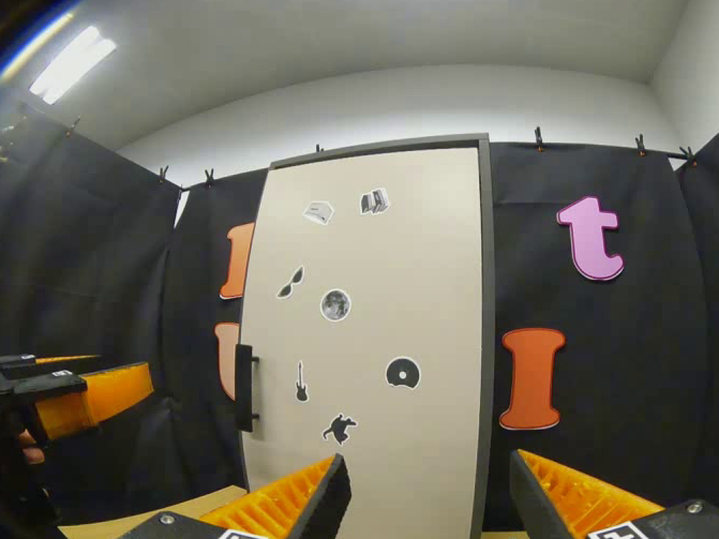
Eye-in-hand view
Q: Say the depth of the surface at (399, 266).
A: 42.6 centimeters.
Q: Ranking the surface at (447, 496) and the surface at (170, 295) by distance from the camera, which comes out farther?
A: It would be the surface at (170, 295).
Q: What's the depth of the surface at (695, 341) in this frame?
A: The depth is 54.2 centimeters.
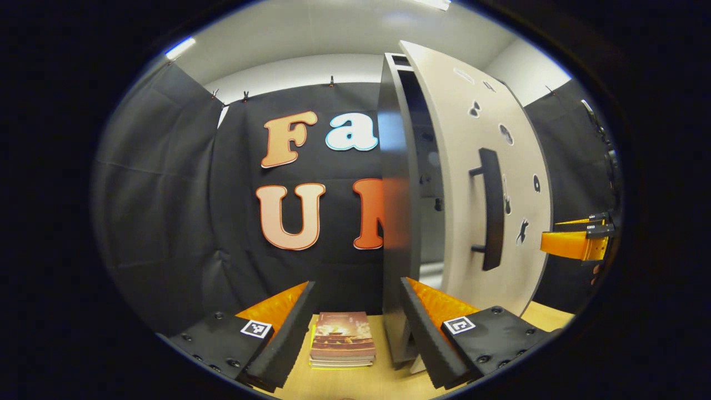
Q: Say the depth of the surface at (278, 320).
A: 7.7 centimeters.
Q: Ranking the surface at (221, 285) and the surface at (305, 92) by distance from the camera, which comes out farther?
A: It would be the surface at (305, 92).
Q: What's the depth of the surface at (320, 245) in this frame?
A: The depth is 69.5 centimeters.
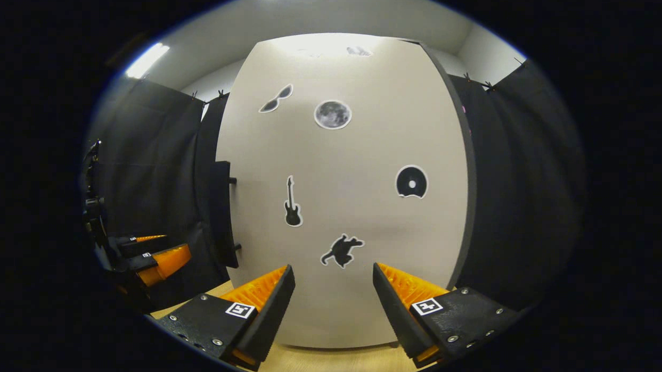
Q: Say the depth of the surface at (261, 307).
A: 7.1 centimeters.
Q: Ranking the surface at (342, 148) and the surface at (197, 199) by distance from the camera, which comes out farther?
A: It would be the surface at (197, 199).
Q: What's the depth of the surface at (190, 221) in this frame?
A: The depth is 52.5 centimeters.
